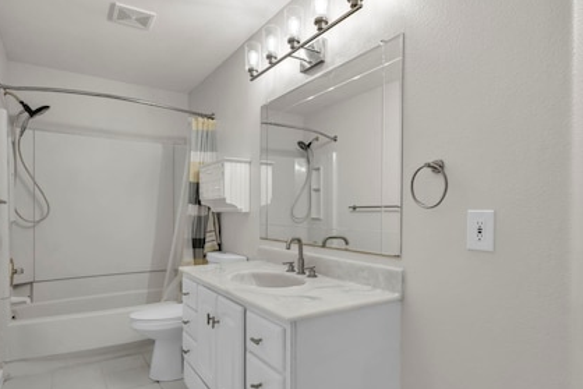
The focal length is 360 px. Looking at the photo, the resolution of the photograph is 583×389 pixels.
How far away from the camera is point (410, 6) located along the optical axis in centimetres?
137

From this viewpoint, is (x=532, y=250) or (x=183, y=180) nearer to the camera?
(x=532, y=250)

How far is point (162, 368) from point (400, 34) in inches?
92.1

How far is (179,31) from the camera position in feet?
7.84

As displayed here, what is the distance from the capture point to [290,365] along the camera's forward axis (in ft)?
3.54

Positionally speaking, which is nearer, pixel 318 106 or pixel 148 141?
pixel 318 106

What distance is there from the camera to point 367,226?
1.52 m

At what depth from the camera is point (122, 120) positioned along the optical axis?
3.30 meters

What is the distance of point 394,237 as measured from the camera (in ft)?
4.54

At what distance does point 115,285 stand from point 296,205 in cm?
221

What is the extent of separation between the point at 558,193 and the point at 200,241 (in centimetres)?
237

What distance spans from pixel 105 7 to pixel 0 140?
107cm

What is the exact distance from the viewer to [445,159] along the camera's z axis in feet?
4.00

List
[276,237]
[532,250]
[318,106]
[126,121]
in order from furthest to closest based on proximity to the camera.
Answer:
[126,121] → [276,237] → [318,106] → [532,250]

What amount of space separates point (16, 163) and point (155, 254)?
4.37 feet

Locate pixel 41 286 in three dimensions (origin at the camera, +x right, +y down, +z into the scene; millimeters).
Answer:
(-2081, 776, 2939)

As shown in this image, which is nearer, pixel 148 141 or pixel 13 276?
pixel 13 276

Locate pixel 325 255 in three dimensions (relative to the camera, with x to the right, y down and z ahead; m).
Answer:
(0.17, 0.30, 1.72)

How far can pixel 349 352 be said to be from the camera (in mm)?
1190

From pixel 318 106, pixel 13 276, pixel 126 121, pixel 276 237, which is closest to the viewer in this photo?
pixel 318 106

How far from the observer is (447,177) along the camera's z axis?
1.21 m

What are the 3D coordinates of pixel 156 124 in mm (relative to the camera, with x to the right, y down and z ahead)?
(-1283, -651, 3458)

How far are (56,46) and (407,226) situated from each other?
274cm
